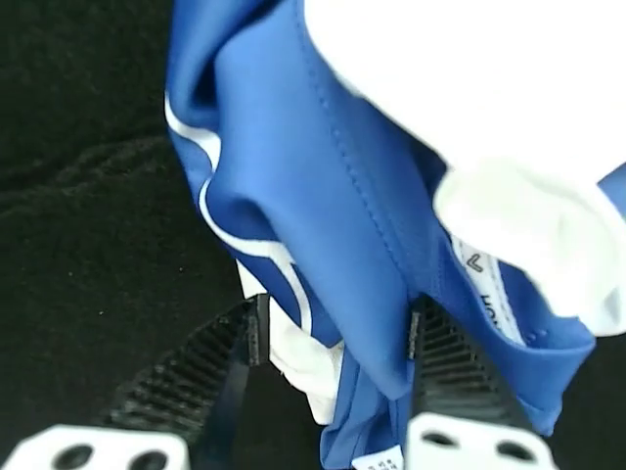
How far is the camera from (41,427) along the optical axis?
0.204 m

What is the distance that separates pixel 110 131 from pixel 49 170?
28mm

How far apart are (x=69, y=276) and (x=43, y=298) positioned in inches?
0.64

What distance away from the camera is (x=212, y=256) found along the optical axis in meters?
0.171

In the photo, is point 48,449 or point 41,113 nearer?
point 48,449

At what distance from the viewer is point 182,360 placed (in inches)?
3.83

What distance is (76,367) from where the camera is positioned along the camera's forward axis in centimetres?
19.1

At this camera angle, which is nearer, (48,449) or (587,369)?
(48,449)

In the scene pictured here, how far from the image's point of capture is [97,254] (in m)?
0.173

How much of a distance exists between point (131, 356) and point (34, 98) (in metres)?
0.107

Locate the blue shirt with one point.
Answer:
(323, 196)

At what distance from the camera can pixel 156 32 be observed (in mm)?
145

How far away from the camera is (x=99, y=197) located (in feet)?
0.542

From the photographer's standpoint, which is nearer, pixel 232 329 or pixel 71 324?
pixel 232 329

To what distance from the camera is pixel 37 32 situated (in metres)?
0.148

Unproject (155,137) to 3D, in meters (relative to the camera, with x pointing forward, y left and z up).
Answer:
(0.157, 0.052, 0.032)

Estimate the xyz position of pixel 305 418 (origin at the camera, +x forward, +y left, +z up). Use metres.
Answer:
(0.196, -0.001, -0.083)
